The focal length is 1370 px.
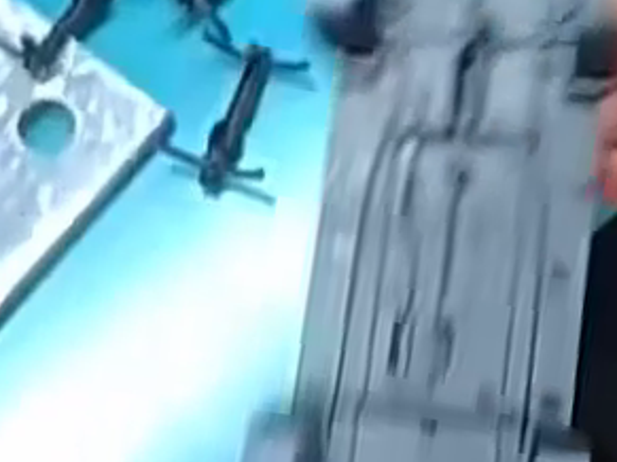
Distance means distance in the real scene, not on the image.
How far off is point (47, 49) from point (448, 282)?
0.177 meters

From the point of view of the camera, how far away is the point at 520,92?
0.344 m

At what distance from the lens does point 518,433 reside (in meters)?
0.319

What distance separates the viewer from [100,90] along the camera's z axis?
447 mm

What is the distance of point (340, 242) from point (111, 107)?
0.130 metres

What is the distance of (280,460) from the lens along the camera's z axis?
0.320m

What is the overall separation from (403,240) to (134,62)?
5.79 inches

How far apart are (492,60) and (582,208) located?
0.046 m

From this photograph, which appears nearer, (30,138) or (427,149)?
(427,149)

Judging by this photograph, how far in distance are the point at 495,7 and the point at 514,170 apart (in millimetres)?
46

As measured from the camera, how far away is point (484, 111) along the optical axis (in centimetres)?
34.5

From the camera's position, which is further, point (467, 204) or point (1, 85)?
point (1, 85)

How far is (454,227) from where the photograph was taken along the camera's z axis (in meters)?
0.339

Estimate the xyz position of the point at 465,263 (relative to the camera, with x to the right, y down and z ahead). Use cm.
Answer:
(3.9, 0.8, 33.6)

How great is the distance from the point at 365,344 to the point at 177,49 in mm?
155

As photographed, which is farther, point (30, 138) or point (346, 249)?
point (30, 138)

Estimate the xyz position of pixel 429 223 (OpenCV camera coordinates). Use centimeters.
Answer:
(3.0, -0.2, 34.0)

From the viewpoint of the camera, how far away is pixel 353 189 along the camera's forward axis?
0.346 meters

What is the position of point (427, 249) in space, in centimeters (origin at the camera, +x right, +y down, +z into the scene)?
(3.0, 0.4, 33.9)

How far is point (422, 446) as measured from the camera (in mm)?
323

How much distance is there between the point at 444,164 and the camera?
0.343 meters
